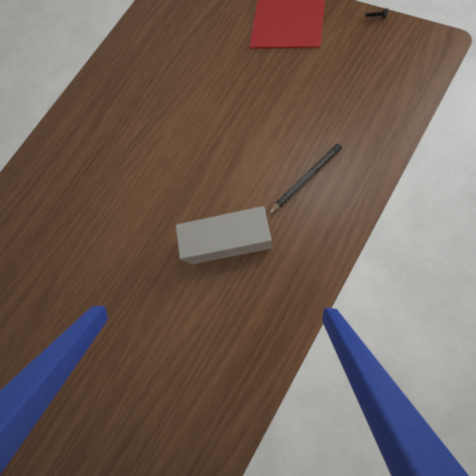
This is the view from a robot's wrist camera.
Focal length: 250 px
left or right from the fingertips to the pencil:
right
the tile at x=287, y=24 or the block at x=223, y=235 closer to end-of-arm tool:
block
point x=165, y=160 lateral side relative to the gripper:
left
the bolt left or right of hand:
right
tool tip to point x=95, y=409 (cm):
21.7
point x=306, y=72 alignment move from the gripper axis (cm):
9.1 right; 14.7 up
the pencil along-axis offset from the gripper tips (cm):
16.6
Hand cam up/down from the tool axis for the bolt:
up
